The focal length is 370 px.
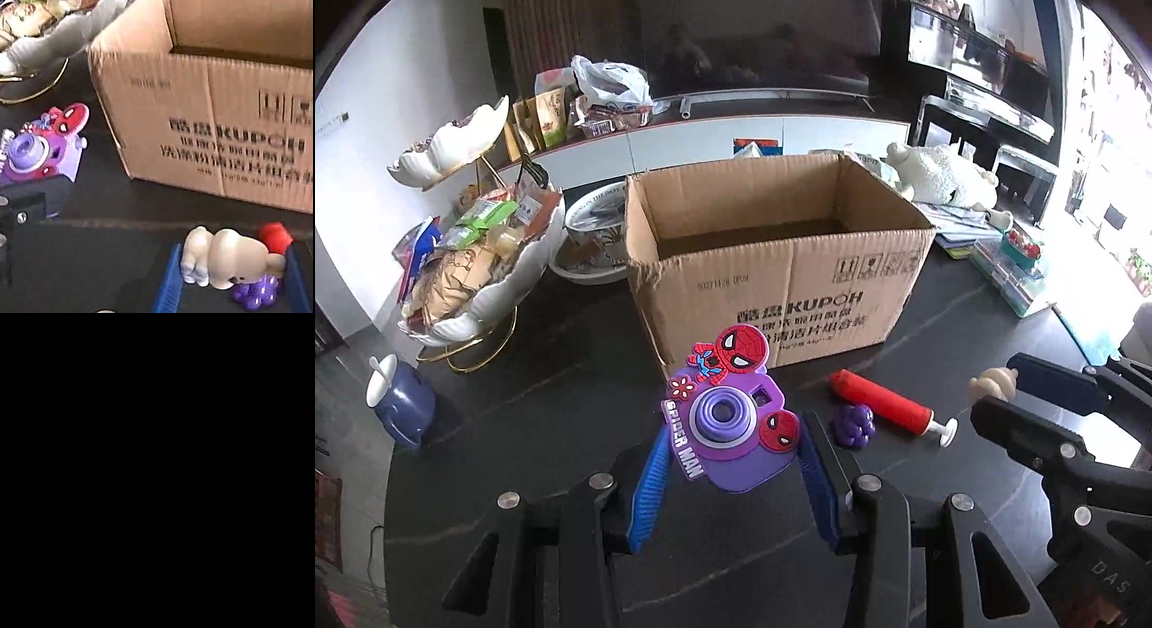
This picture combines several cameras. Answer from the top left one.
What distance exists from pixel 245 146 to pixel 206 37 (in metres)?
0.150

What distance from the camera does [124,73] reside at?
0.265 meters

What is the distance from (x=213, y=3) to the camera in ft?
1.115

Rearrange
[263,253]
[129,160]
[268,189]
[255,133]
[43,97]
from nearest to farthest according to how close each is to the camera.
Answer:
[263,253]
[255,133]
[268,189]
[129,160]
[43,97]

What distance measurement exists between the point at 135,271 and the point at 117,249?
30mm

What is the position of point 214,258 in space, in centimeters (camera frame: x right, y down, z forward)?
(1.8, 3.3, 11.4)

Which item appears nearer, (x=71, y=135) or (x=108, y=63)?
(x=71, y=135)

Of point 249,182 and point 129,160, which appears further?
point 129,160

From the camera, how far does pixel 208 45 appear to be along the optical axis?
36.6 centimetres

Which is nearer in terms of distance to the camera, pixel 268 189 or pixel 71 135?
pixel 71 135

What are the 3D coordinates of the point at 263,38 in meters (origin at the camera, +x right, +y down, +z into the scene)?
(0.101, -0.116, 0.333)

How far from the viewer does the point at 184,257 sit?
0.119m

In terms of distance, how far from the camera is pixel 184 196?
1.139 ft

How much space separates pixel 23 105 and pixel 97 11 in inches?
7.34

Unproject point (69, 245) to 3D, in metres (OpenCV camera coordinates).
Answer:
(-0.085, 0.083, 0.338)

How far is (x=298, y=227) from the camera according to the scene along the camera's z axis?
11.66 inches

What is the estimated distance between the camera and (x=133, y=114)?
0.973 ft

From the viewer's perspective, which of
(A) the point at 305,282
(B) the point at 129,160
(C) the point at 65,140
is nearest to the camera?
(A) the point at 305,282

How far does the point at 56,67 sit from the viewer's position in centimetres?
58.2

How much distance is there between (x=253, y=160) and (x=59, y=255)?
0.653 ft

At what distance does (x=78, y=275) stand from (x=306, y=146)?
0.222 metres

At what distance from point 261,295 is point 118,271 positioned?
12.4cm

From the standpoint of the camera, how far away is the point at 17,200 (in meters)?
0.151
